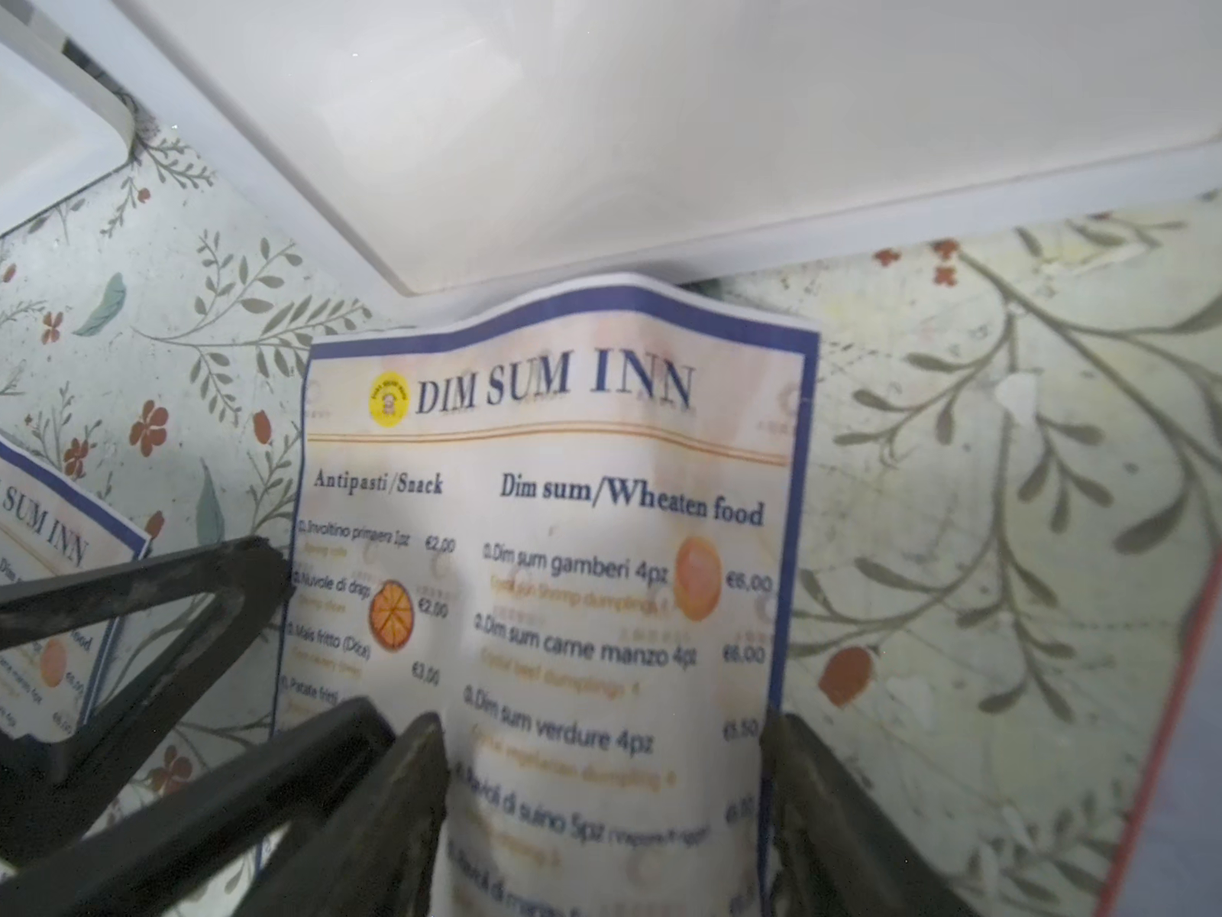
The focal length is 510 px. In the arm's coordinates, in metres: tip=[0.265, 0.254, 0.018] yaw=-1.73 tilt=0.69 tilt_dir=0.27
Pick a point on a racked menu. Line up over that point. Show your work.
Racked menu: at (553, 472)
Going straight down, the gripper lands at: (617, 743)
Gap right in the picture ≈ -0.009 m
Gap up in the picture ≈ 0.046 m
Picture right, in the arm's axes = (cos(yaw), sin(yaw)) = (cos(-1.73), sin(-1.73)) = (-0.159, -0.987)
Picture up, in the arm's axes = (-sin(yaw), cos(yaw)) = (0.987, -0.159)
Move = gap right · picture right + gap up · picture up = -0.009 · (-0.159, -0.987) + 0.046 · (0.987, -0.159) = (0.047, 0.002) m
New position = tip + move = (0.265, 0.254) + (0.047, 0.002) = (0.312, 0.256) m
Distance to move = √(0.047² + 0.002²) = 0.047 m
Already lined up (within 0.02 m)? 0.047 ≥ 0.02, so no
